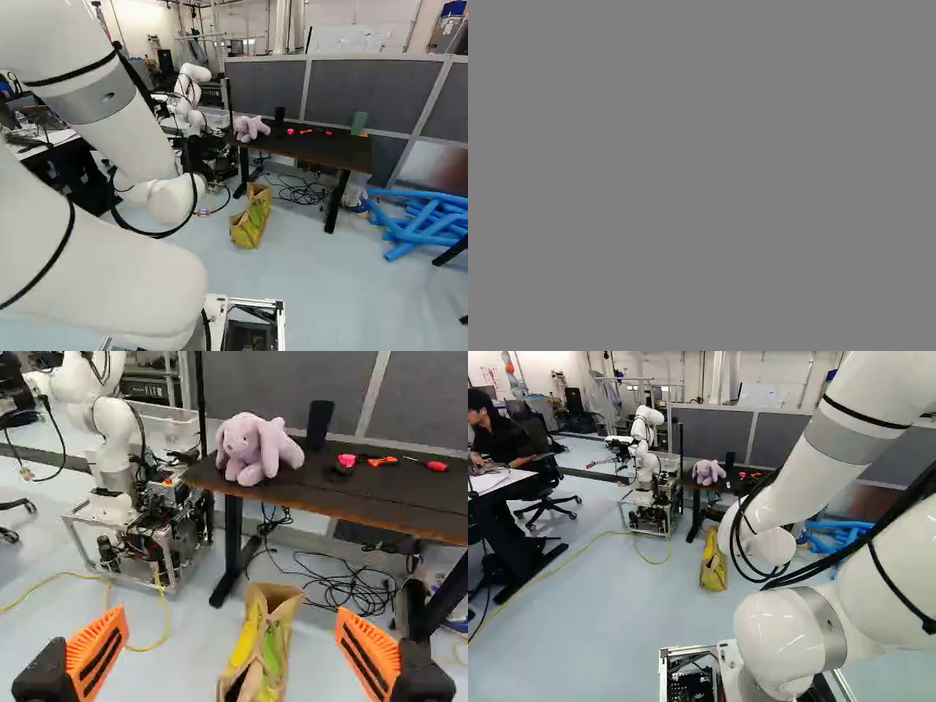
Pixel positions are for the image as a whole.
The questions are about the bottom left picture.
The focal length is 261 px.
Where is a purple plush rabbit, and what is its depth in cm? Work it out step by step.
Location: (255, 448)
Edges: (216, 460), (286, 434)
Span in the image = sqrt((286 - 216)^2 + (460 - 434)^2) = 75 px
True span: about 23.3 cm
Depth = focal length * true span / span in the image = 261 * 23.3 / 75 = 81.1 cm
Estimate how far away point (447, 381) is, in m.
0.89
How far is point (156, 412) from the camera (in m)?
1.16
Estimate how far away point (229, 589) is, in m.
1.29
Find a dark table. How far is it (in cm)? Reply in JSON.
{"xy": [418, 500], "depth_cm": 73.9}
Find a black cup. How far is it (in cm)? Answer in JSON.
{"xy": [319, 423], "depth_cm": 98.5}
